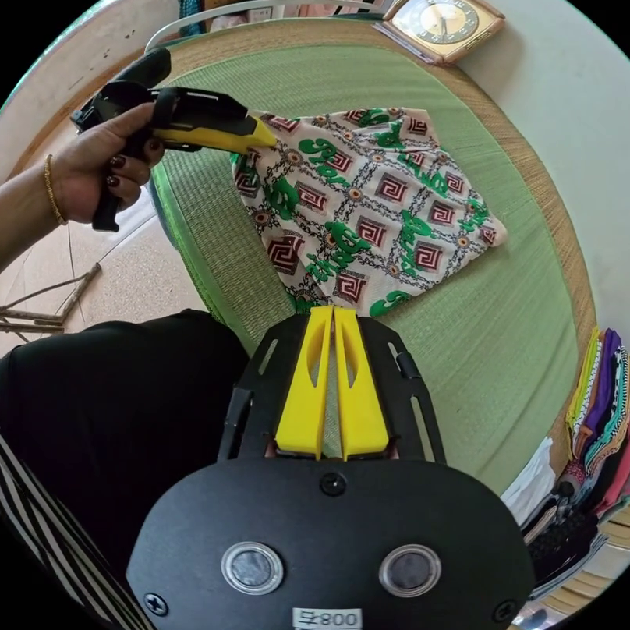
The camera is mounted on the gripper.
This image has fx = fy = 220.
Let me know how far beyond the point at x=187, y=251 the point at x=509, y=360 sits along the viewing direction. Tell me briefly. -> Roughly 8.8 cm farther from the camera.
Let me know how far beyond the point at x=347, y=198 the point at x=508, y=346 sits along the viewing direction. Tell me briefly. -> Roughly 6.3 cm farther from the camera.
Let me know how far beyond the point at x=433, y=280 the point at x=495, y=472 sits along the viewing direction. Tell me briefly. -> Roughly 4.5 cm farther from the camera.
Find the distance between the point at x=375, y=194 and the camera. Tell me briefly. -> 24.5 cm.
The point at x=508, y=346 is how far from the point at x=509, y=360? Answer in a sentence. -> It's about 2.8 cm.
